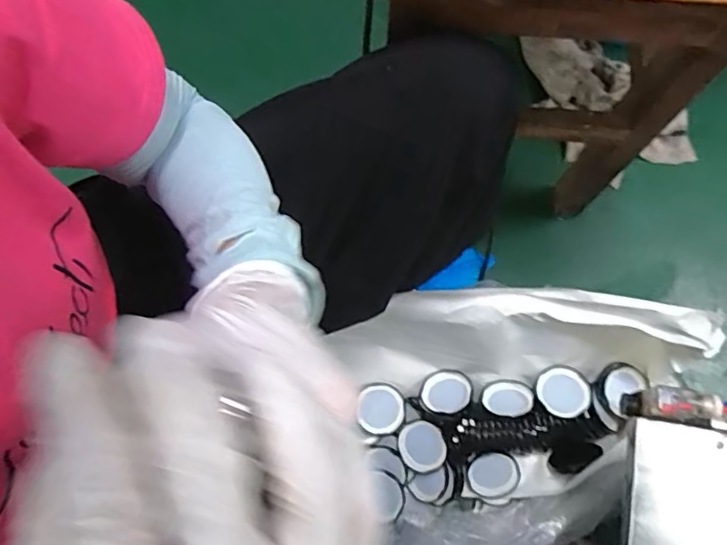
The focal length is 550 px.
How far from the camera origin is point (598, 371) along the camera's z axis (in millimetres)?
696

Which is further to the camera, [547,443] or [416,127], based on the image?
[547,443]

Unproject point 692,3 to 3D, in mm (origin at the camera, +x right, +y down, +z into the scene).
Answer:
(214, -175, 359)

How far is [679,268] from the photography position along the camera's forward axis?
0.797m

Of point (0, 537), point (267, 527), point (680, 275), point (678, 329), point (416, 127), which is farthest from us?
point (680, 275)

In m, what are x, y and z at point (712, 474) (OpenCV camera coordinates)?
(0.273, 0.158, 0.431)

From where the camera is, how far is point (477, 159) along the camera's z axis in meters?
0.439

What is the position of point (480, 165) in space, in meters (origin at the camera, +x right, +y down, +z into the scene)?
(0.093, -0.086, 0.442)

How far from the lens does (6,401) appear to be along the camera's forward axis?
0.237m

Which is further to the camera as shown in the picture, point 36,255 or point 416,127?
point 416,127

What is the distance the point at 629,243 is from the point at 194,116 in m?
0.672

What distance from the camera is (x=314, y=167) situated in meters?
0.497

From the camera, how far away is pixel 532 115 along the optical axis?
0.559 metres

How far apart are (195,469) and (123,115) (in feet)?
0.724

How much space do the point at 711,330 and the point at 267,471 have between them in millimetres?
592

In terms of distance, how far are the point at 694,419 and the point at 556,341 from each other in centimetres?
23.3

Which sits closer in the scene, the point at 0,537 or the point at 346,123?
the point at 0,537

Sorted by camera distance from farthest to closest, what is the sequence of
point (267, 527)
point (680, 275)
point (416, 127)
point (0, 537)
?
point (680, 275) > point (416, 127) > point (0, 537) > point (267, 527)

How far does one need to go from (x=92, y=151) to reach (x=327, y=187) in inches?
9.64

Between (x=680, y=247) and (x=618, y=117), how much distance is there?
34.9 centimetres

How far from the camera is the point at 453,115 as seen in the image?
0.421 metres

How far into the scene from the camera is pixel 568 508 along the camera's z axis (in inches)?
24.99

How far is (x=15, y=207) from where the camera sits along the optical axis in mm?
244
